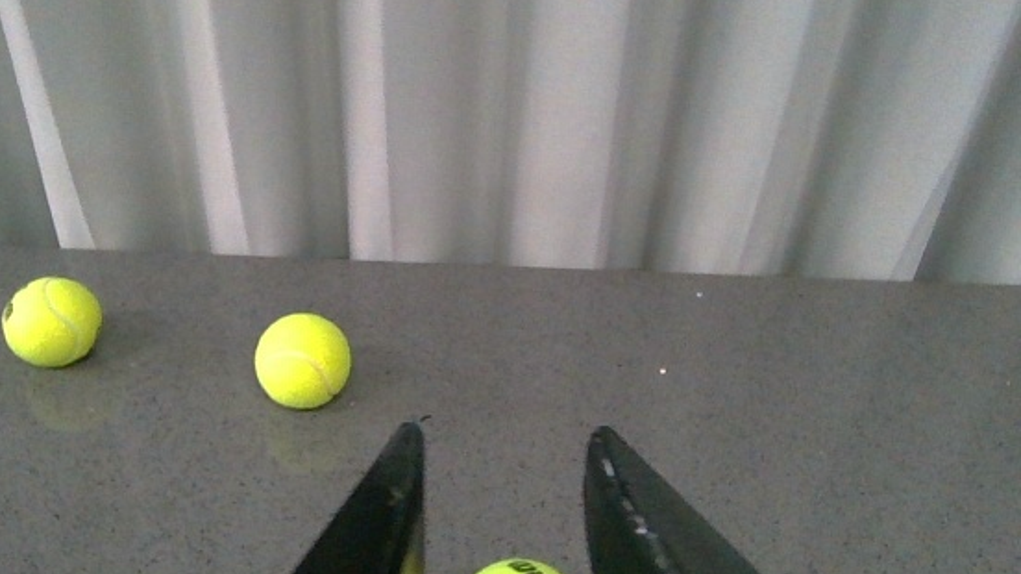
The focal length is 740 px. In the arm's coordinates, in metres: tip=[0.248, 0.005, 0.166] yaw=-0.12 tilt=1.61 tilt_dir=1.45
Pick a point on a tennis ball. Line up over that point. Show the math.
Tennis ball: at (304, 352)
Where the gripper would land: below the image
Gap right in the image ≈ -0.097 m
Gap up in the image ≈ 0.343 m
Image right, in the arm's axes = (cos(yaw), sin(yaw)) = (cos(-0.12), sin(-0.12)) = (0.993, -0.120)
Image up, in the arm's axes = (-sin(yaw), cos(yaw)) = (0.120, 0.993)
Move = gap right · image right + gap up · image up = -0.097 · (0.993, -0.120) + 0.343 · (0.120, 0.993) = (-0.055, 0.352) m
Goal = tip + move = (0.248, 0.005) + (-0.055, 0.352) = (0.193, 0.357) m
Length of the move = √((-0.055)² + 0.352²) = 0.356 m
Lined up to begin with (within 0.02 m)? 0.356 ≥ 0.02, so no
